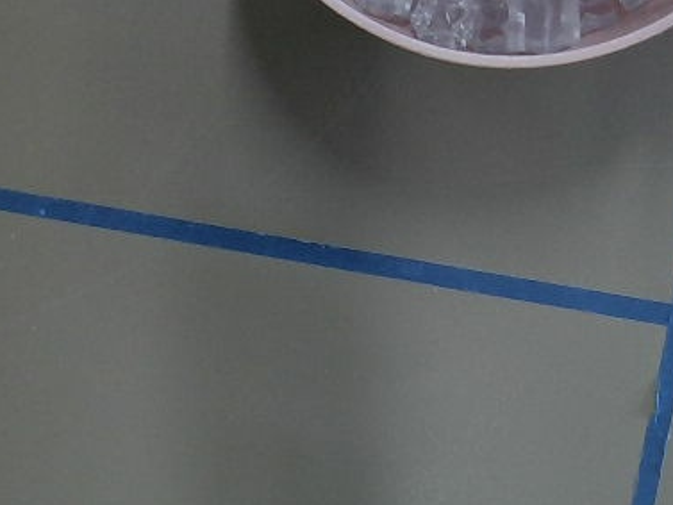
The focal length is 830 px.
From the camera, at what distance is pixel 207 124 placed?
1.229 feet

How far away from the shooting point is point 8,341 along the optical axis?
0.391 metres

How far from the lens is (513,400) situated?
14.33 inches

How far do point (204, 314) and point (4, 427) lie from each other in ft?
0.353

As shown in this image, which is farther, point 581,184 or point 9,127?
point 9,127

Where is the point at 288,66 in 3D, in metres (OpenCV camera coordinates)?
(-0.021, -0.081, 0.369)

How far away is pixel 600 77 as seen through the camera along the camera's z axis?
13.89 inches

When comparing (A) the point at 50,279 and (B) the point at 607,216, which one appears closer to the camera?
(B) the point at 607,216

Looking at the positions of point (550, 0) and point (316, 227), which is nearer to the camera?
point (550, 0)

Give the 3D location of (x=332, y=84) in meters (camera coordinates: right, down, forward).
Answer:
(-0.001, -0.074, 0.367)

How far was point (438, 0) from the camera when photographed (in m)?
0.310

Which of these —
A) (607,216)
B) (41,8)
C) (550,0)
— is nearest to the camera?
(550,0)

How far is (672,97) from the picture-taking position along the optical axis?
1.145 ft

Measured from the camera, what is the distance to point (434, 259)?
0.365 metres

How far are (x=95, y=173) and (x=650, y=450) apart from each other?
0.913 feet

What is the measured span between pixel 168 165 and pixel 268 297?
7.3 cm

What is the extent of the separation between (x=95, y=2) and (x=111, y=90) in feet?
0.126

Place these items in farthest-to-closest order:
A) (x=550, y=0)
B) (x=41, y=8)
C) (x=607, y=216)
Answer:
1. (x=41, y=8)
2. (x=607, y=216)
3. (x=550, y=0)

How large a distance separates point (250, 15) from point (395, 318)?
0.148 meters

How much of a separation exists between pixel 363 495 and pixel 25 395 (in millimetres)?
161

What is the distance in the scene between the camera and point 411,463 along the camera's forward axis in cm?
37.1

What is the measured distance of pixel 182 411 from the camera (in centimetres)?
38.3

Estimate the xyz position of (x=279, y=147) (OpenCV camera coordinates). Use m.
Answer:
(-0.025, -0.046, 0.371)
